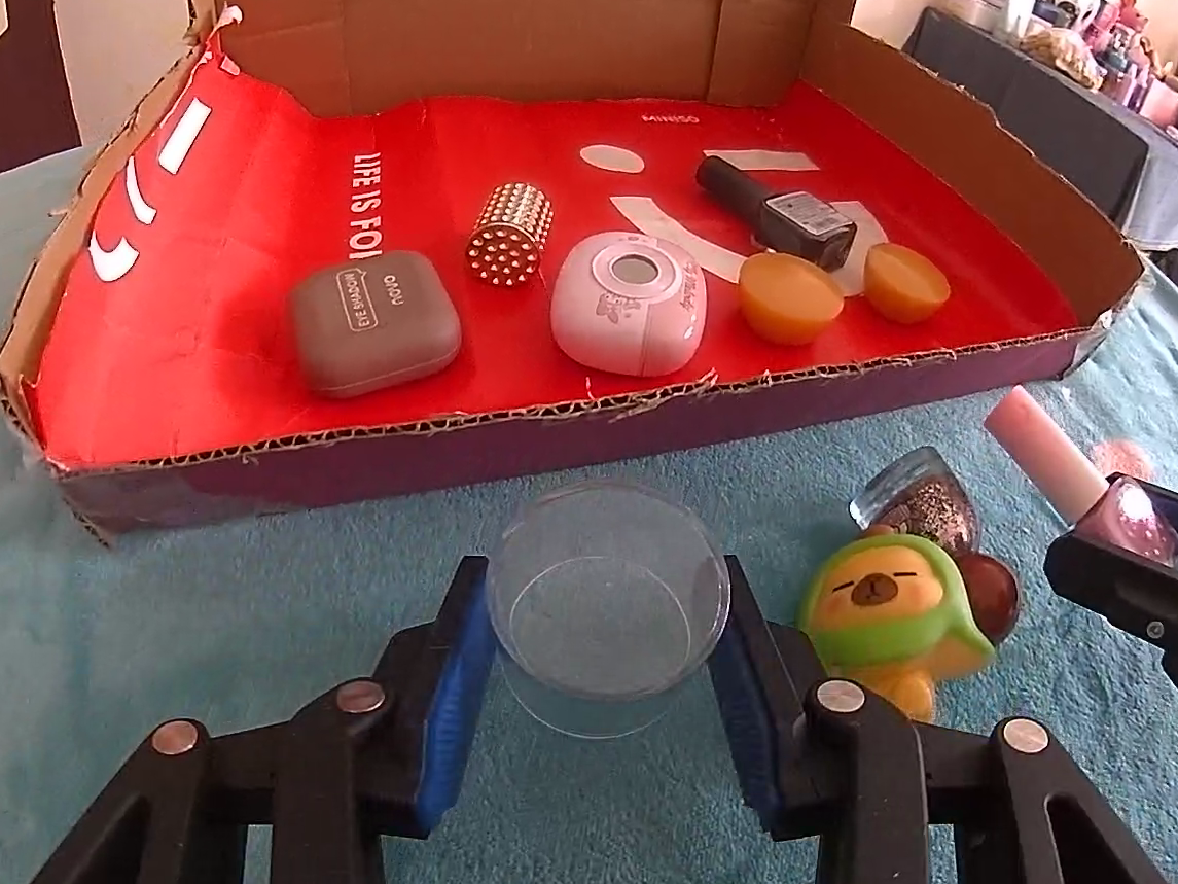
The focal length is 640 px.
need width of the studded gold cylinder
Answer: About 2.3 cm
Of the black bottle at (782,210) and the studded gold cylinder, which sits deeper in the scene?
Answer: The black bottle
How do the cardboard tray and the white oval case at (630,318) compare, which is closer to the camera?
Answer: The cardboard tray
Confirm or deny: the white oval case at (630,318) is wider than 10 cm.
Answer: No
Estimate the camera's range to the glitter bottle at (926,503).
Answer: About 14.6 cm
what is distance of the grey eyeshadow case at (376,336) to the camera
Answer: About 16.6 cm
